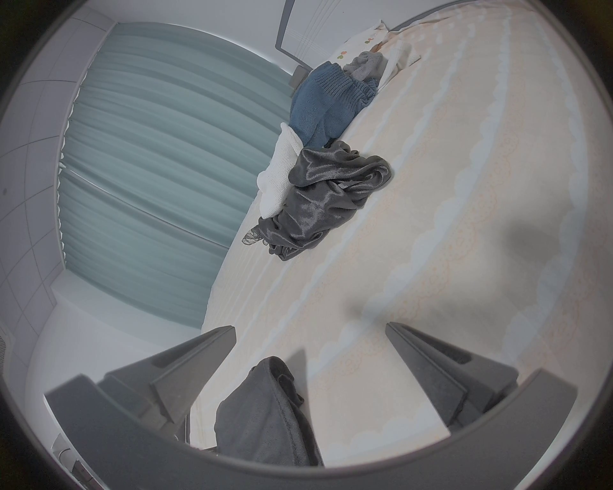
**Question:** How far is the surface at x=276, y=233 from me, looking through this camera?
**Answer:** ~240 millimeters

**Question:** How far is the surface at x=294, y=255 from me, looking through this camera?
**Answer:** ~251 millimeters

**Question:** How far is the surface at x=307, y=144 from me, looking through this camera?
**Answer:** ~249 millimeters

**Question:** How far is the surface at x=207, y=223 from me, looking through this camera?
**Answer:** ~1460 millimeters

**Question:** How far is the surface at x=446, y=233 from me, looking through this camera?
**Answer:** ~88 millimeters

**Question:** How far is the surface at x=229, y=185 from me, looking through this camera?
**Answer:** ~1352 millimeters

